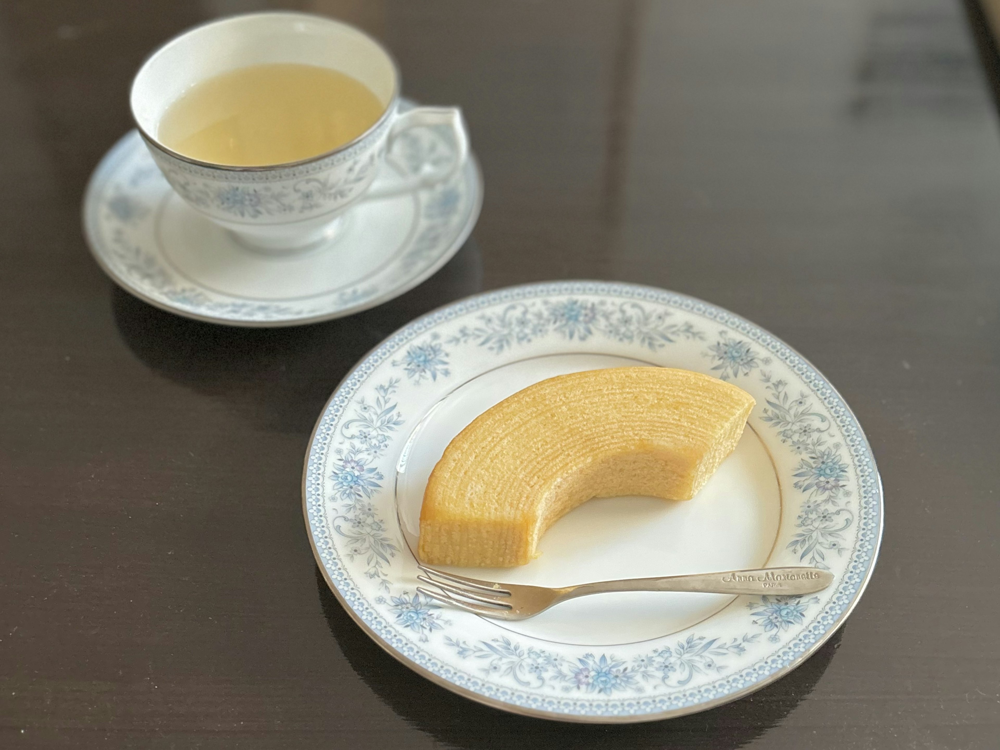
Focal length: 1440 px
> How much farther than the silver fork at (x=552, y=596) is the point at (x=844, y=120) from the camera?
Options: 0.172 metres | 0.351 metres
0.172 metres
> i need the depth for the white teacup
Options: 0.477 metres | 0.770 metres | 1.244 metres
0.477 metres
> i need the depth for the curved cake slice at (x=574, y=457)
Options: 0.295 metres | 0.421 metres | 0.601 metres | 0.857 metres
0.421 metres
